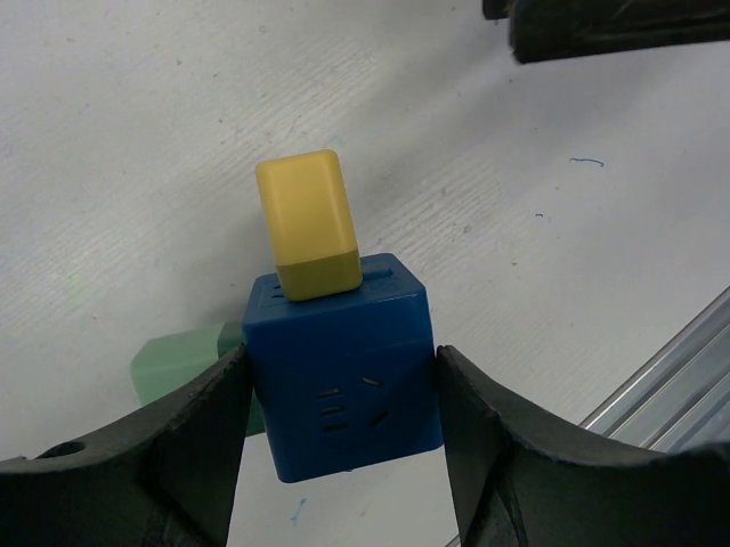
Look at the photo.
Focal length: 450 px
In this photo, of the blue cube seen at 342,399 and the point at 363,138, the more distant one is the point at 363,138.
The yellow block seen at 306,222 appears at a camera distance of 133 mm.
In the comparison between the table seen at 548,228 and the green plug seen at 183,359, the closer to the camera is the green plug.
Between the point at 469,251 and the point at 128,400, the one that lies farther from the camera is the point at 469,251.
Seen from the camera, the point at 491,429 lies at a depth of 87 mm.
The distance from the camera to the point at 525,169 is 252 mm.
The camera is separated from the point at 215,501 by 104 mm.
